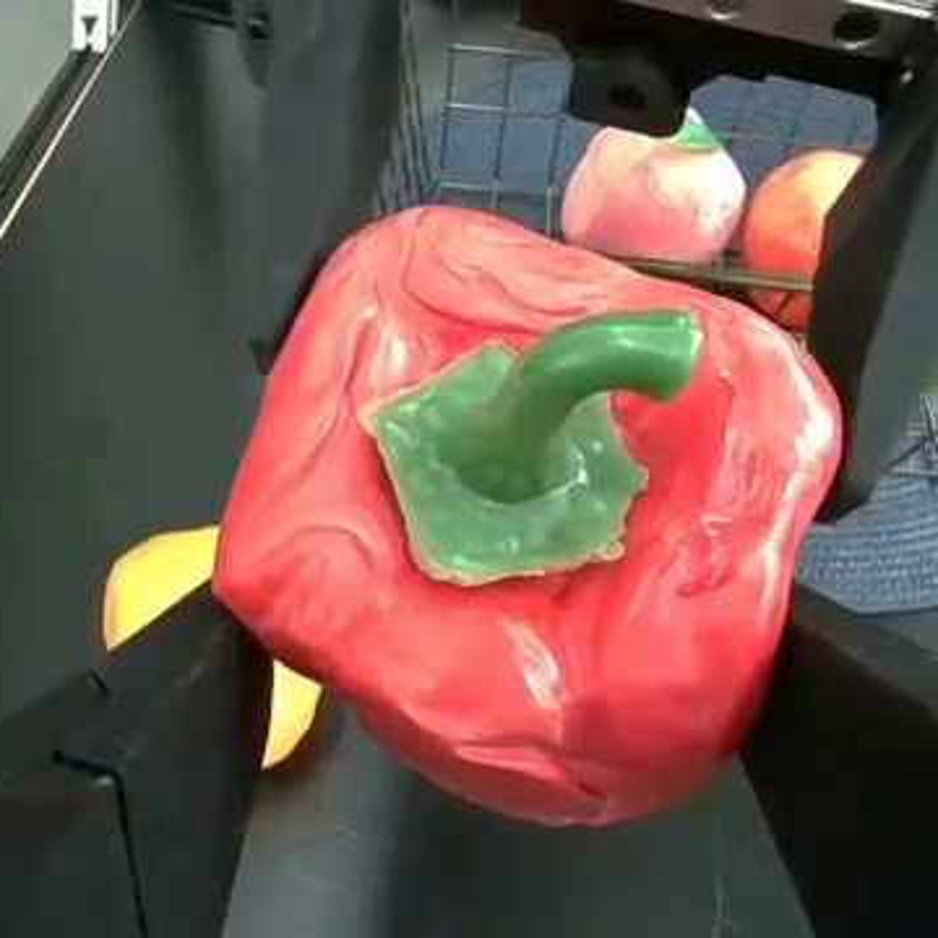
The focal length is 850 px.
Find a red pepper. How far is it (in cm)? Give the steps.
Pixel: (558, 681)
Opposite edges: (257, 428), (782, 615)
Apparent span = sqrt((782 - 257)^2 + (615 - 428)^2) = 557 px
Real span ≈ 5.9 cm
Depth = focal length * real span / apparent span = 850 * 5.9 / 557 = 9.0 cm
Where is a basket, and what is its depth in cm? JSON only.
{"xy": [488, 142], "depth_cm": 46.0}
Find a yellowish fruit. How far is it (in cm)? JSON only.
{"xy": [165, 569], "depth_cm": 23.9}
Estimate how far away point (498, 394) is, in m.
0.086
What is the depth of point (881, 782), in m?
0.072
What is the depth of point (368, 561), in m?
0.089
